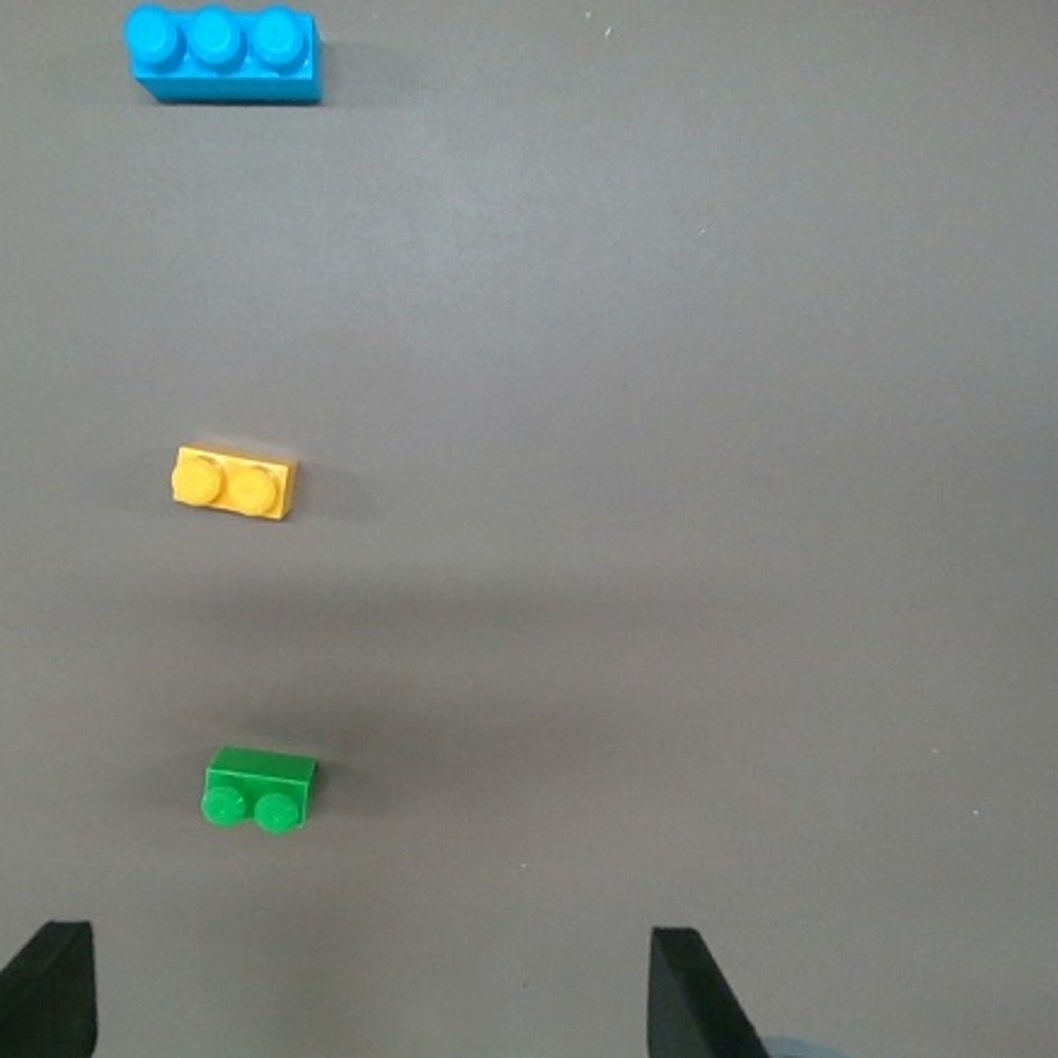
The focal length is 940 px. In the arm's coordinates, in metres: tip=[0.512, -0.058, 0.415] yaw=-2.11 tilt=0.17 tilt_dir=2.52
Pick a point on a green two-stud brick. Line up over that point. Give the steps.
Green two-stud brick: pixel (253, 785)
Where the gripper would land: (427, 517)
Gap right in the image ~ -0.110 m
Gap up in the image ~ -0.155 m
Image right, in the arm's axes = (cos(yaw), sin(yaw)) = (cos(-2.11), sin(-2.11)) = (-0.513, -0.858)
Image up, in the arm's axes = (-sin(yaw), cos(yaw)) = (0.858, -0.513)
Move = gap right * image right + gap up * image up = -0.110 * (-0.513, -0.858) + (-0.155) * (0.858, -0.513) = (-0.077, 0.174) m
Goal = tip + move = (0.512, -0.058) + (-0.077, 0.174) = (0.435, 0.116) m
Length of the move = sqrt((-0.077)**2 + 0.174**2) = 0.190 m
Lined up already (within 0.02 m)? 0.190 >= 0.02, so no
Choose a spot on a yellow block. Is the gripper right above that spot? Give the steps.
Yellow block: pixel (216, 478)
Where the gripper would land: (427, 517)
Gap right in the image ~ -0.117 m
Gap up in the image ~ 0.032 m
Image right, in the arm's axes = (cos(yaw), sin(yaw)) = (cos(-2.11), sin(-2.11)) = (-0.513, -0.858)
Image up, in the arm's axes = (-sin(yaw), cos(yaw)) = (0.858, -0.513)
Move = gap right * image right + gap up * image up = -0.117 * (-0.513, -0.858) + 0.032 * (0.858, -0.513) = (0.087, 0.084) m
Goal = tip + move = (0.512, -0.058) + (0.087, 0.084) = (0.599, 0.026) m
Length of the move = sqrt(0.087**2 + 0.084**2) = 0.121 m
Lined up (within 0.02 m)? 0.121 >= 0.02, so no
